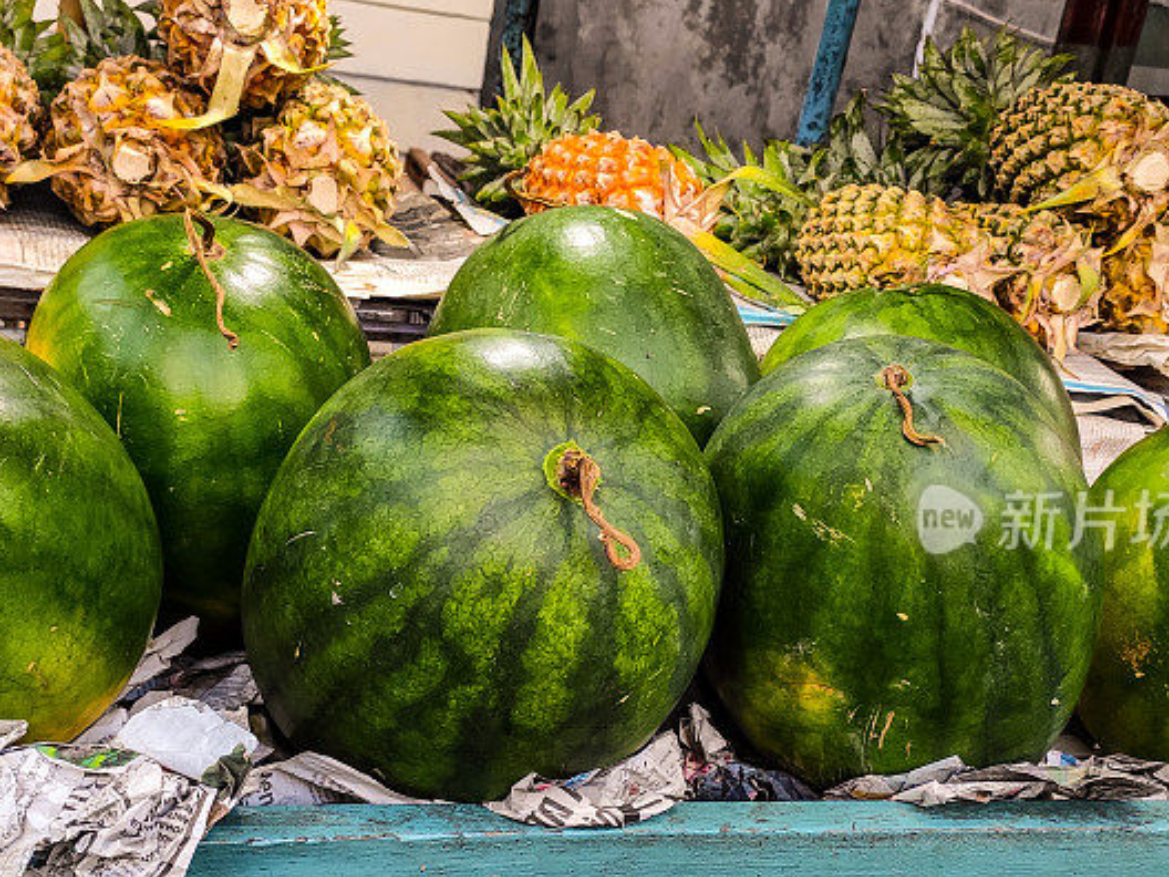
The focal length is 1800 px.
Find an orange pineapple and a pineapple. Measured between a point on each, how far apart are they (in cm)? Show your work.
Orange pineapple: pixel (570, 156), depth ≈ 167.2 cm
Pineapple: pixel (955, 255), depth ≈ 160.4 cm
Offset across the image ≈ 35.7 cm
Depth offset = 167.2 - 160.4 = 6.8 cm
Straight-line distance = √(offset across the image² + depth offset²) = √(35.7² + 6.8²) = 36.3 cm
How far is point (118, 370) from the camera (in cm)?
84.6
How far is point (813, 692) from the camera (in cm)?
82.0
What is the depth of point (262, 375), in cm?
85.4
